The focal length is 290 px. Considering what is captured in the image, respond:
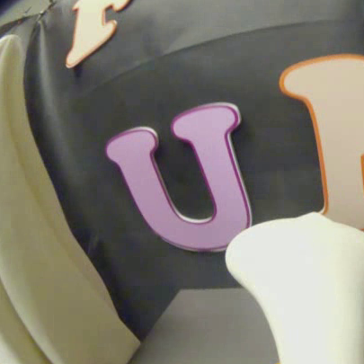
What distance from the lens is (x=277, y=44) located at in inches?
14.08

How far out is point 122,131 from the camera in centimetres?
52.3

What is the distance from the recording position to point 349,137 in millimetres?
332

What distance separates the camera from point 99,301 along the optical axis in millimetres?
252

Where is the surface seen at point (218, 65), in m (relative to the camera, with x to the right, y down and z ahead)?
(0.030, -0.200, 0.407)

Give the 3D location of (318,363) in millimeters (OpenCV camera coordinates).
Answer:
(46, 81, 82)

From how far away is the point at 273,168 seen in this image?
0.399 metres

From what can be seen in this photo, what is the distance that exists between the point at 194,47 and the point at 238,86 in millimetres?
120

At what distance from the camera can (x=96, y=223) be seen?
0.633 metres

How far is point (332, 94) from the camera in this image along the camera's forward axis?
33.2 centimetres

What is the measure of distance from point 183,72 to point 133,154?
177mm

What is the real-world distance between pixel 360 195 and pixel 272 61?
0.838 feet

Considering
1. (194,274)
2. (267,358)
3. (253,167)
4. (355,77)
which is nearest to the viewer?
(267,358)

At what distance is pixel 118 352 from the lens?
254 millimetres

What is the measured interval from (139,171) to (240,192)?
0.194 metres

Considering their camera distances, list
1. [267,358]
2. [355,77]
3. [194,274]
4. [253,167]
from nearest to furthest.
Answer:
1. [267,358]
2. [355,77]
3. [253,167]
4. [194,274]

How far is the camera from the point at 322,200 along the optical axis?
372 millimetres

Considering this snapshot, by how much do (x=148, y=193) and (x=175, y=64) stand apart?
25.3cm

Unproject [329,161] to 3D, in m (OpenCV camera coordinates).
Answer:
(0.192, -0.036, 0.352)

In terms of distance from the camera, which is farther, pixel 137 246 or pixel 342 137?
pixel 137 246

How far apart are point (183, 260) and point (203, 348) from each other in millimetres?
281

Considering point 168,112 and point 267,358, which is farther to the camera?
point 168,112
